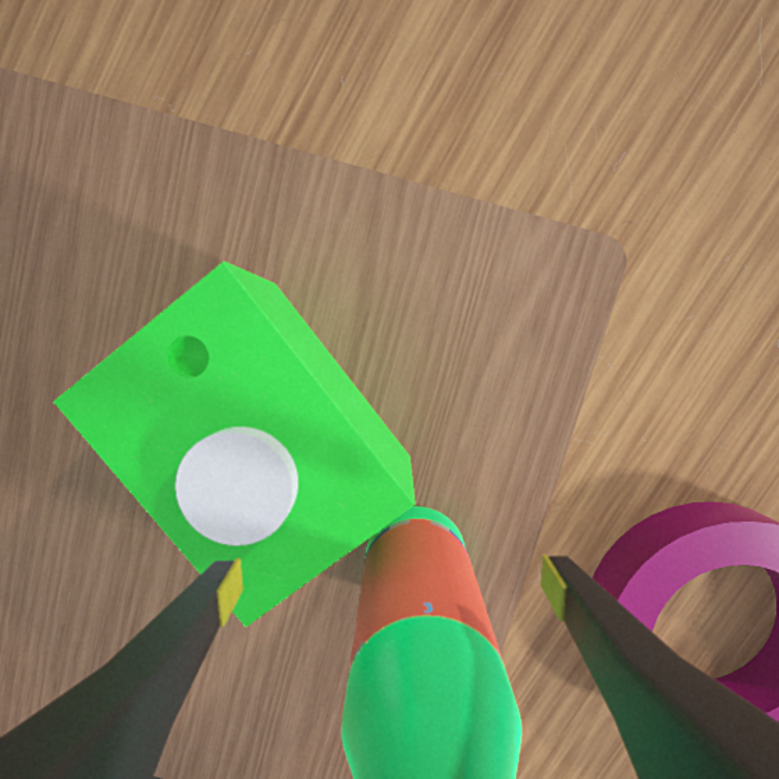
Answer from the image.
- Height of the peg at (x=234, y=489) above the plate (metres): 0.008 m
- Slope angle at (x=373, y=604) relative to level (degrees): 90 degrees
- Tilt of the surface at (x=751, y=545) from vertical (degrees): 90 degrees
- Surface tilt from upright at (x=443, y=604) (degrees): 0 degrees
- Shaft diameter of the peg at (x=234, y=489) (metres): 0.039 m
